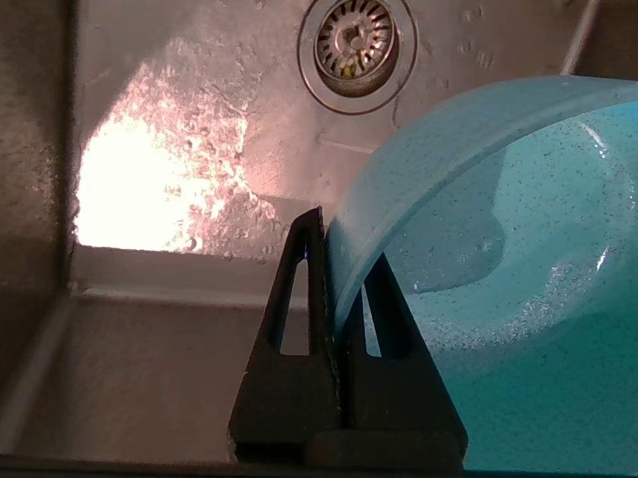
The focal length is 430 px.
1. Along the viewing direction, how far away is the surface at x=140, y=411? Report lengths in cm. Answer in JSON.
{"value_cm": 30.4}
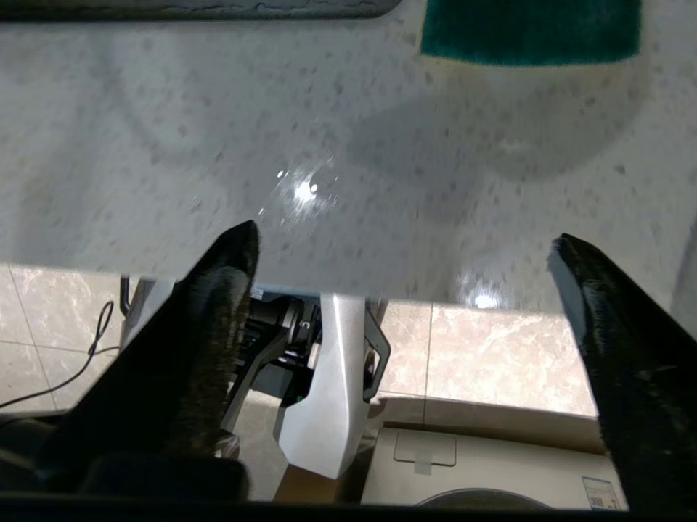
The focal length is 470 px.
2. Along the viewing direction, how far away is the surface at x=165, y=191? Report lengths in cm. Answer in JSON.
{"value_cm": 18.8}
